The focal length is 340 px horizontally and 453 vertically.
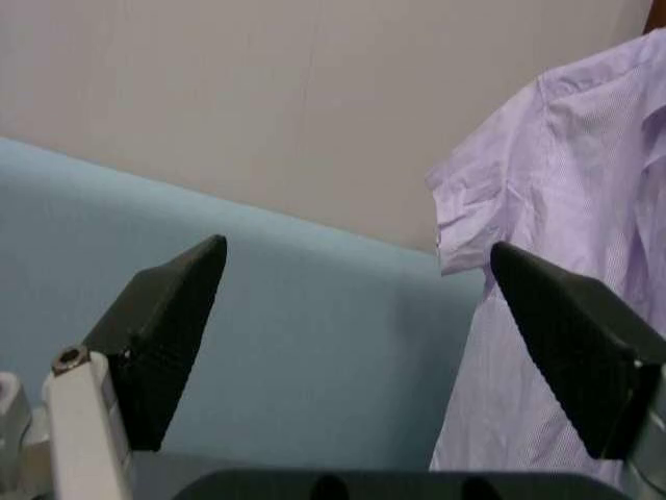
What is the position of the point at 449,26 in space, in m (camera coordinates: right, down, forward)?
(0.249, -0.356, 0.705)

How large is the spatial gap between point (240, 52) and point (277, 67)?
7.0 centimetres

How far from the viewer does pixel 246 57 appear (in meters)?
0.64

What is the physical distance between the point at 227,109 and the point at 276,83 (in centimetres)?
10.2

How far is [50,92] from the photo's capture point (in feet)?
1.88

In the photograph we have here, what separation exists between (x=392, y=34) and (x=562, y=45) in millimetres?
417

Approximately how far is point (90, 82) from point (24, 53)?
0.10 meters

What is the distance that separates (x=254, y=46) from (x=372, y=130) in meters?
0.27

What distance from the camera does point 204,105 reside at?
0.64 m

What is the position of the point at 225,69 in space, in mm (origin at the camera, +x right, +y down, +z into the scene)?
(-198, -258, 631)

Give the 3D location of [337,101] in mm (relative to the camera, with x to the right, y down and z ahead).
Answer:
(14, -231, 690)

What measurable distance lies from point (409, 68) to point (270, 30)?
0.954 feet

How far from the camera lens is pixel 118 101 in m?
0.60

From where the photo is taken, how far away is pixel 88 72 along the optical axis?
582 millimetres

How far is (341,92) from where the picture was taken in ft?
2.26

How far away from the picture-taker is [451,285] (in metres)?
0.34

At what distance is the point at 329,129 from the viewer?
0.70 metres

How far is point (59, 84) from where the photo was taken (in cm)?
57.5
